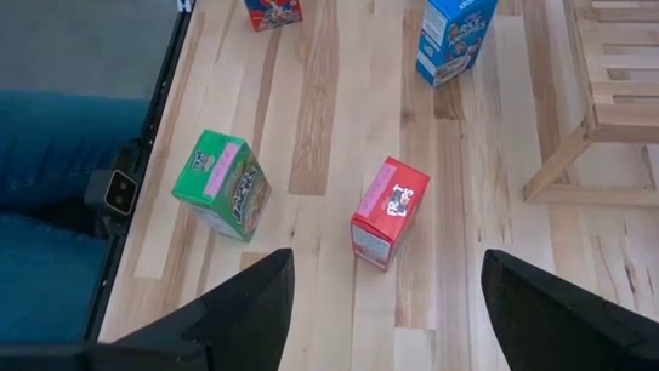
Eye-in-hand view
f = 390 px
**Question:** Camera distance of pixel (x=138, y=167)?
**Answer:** Estimated at 51.3 centimetres.

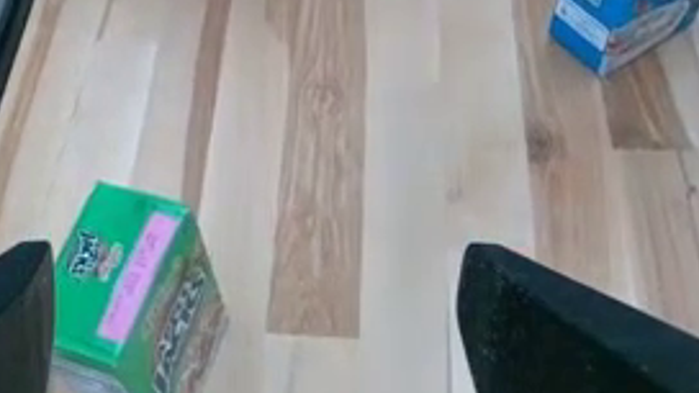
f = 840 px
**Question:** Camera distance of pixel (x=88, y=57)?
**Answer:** Estimated at 53.7 centimetres.

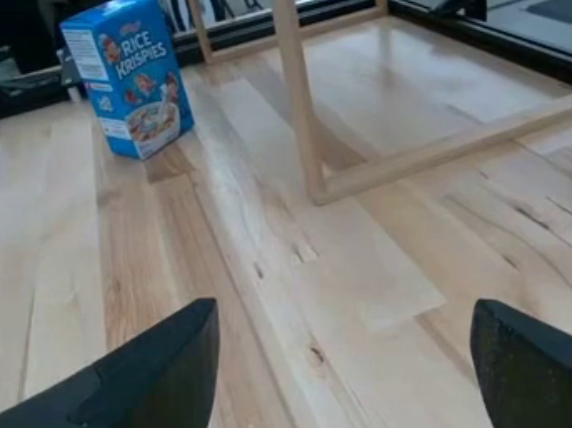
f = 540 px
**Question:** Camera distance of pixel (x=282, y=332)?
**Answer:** Estimated at 28.3 centimetres.

